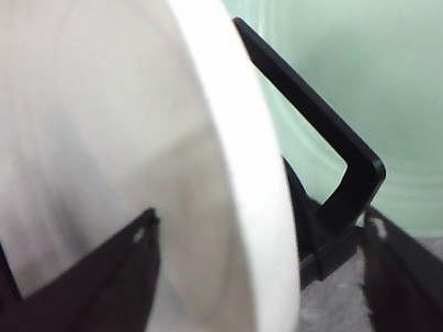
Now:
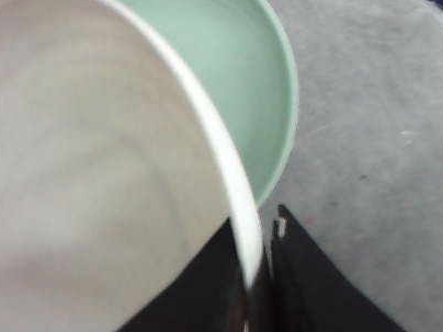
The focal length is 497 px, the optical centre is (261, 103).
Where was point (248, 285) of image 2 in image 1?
on the gripper
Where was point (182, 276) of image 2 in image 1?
on the gripper
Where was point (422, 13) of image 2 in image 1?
out of view
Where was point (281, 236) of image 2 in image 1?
on the gripper
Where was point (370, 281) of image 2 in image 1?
out of view
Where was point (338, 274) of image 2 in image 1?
on the gripper
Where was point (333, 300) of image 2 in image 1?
on the gripper
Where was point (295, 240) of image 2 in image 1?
on the gripper
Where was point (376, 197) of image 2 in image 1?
out of view
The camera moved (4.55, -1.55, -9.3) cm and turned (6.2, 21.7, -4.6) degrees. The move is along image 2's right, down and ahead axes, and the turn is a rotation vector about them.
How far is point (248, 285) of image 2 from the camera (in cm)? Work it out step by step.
Same point in image 1: it moves with the camera, so can't triangulate
Depth by eye ≈ 9.8 cm
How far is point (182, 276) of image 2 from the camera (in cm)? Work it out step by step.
Same point in image 1: it moves with the camera, so can't triangulate
Depth by eye ≈ 9.0 cm
